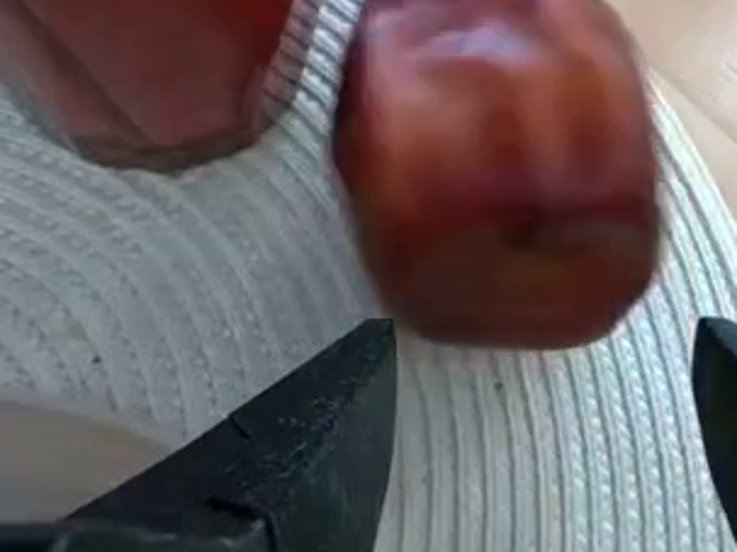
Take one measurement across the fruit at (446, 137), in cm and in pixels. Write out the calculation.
True span ≈ 4.7 cm
Endpoints: (334, 137), (655, 137)
Span in pixels = 655 - 334 = 321 px
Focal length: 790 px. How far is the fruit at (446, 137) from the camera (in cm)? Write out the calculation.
Distance = focal length × true span / span in pixels = 790 × 4.7 / 321 = 11.6 cm
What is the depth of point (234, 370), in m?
0.15
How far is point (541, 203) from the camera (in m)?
0.11
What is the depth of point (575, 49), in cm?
11.1
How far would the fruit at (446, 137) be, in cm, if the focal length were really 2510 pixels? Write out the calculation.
Distance = focal length × true span / span in pixels = 2510 × 4.7 / 321 = 36.8 cm
